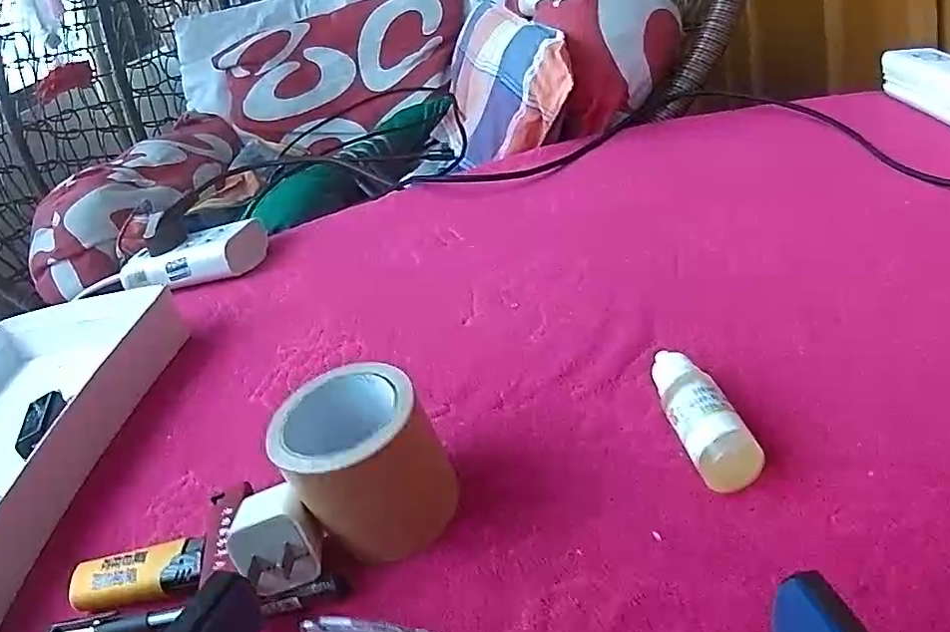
1 centimetre: is the dropper bottle wider than that? Reply YES or NO. -> YES.
